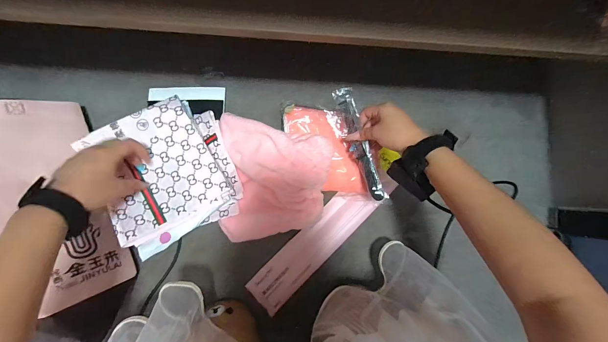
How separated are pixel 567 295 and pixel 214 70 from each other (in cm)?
57.2

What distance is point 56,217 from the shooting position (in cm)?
28.5

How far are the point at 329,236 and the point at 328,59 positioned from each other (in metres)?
0.350

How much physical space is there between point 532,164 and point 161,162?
701mm

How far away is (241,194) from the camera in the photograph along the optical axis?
0.476 m

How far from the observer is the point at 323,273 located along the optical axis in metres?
0.529

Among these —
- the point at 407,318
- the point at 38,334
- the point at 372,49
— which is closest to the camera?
the point at 407,318

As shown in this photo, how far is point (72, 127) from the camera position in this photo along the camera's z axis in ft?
1.560

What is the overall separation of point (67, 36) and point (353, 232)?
23.52 inches

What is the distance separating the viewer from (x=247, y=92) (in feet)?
1.816

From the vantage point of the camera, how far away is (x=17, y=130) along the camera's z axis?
0.419 meters

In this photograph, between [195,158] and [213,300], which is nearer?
[195,158]

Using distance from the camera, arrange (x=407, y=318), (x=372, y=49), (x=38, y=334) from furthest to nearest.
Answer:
(x=372, y=49), (x=38, y=334), (x=407, y=318)

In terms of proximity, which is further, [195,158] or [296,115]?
[296,115]

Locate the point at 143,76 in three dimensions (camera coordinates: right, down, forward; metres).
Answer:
(-0.299, -0.176, 0.529)

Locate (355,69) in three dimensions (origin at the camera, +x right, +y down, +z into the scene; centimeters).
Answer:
(10.4, -20.5, 57.8)

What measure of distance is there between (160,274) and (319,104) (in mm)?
426

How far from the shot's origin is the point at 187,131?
1.417 feet

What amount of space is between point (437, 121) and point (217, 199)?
1.482 feet

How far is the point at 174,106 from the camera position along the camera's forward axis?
1.431 feet

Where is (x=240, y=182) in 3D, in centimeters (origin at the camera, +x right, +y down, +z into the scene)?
(-10.6, 1.8, 47.7)

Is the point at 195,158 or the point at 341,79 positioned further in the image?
the point at 341,79

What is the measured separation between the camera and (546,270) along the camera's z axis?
0.240 m
